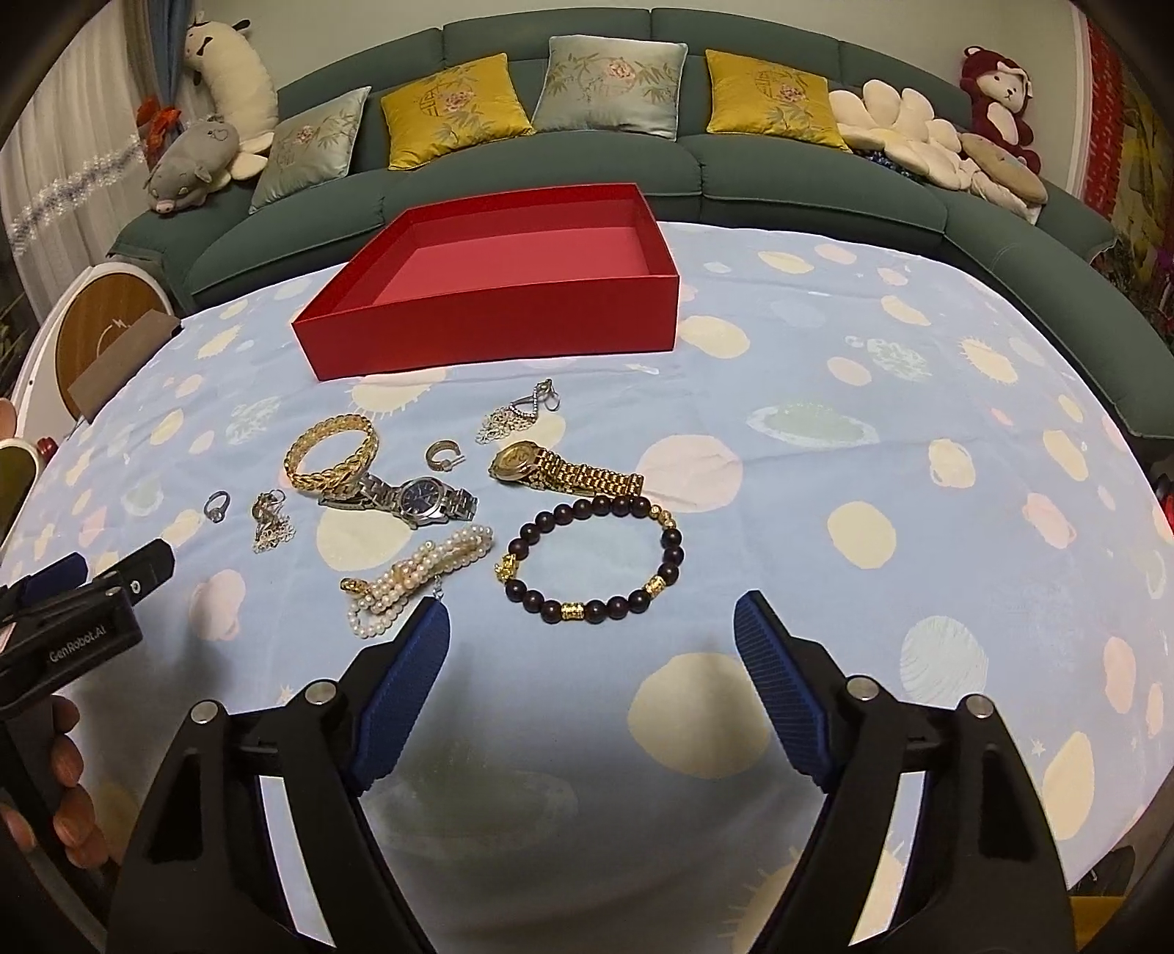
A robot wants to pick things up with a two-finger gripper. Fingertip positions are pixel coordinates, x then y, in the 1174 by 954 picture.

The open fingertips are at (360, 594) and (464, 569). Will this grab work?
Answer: No

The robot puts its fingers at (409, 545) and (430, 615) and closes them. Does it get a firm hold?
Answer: Yes

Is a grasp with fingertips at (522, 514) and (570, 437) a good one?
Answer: No

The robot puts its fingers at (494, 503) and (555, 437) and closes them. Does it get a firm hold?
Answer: Yes

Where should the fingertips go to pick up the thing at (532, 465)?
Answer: [[500, 503], [552, 436]]

